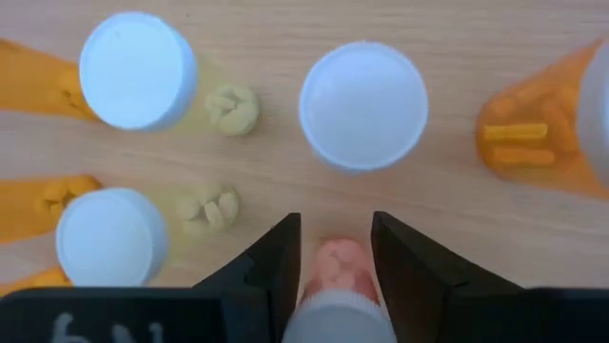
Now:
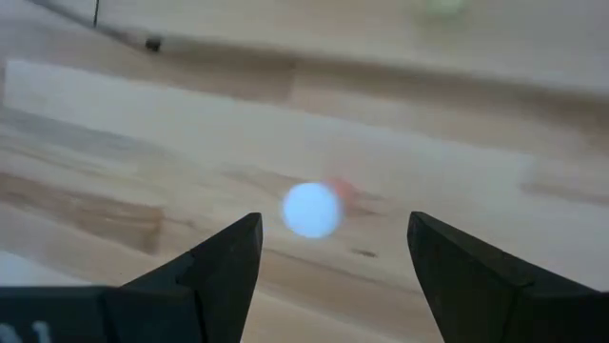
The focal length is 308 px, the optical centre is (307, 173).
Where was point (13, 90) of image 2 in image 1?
out of view
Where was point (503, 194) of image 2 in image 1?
out of view
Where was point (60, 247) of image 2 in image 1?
out of view
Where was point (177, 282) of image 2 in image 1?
on the gripper
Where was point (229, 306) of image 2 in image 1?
on the gripper
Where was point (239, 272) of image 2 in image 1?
on the gripper
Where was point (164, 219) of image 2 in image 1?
out of view
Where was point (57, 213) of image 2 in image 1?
out of view
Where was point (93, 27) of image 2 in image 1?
out of view
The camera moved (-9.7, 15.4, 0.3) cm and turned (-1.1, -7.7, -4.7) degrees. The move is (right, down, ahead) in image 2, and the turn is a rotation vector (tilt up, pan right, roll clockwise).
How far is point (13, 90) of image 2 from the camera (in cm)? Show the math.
Match in image 1: out of view, so can't triangulate
Depth by eye: about 30.7 cm
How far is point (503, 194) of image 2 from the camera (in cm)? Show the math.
Match in image 1: out of view, so can't triangulate
Depth by eye: about 18.3 cm
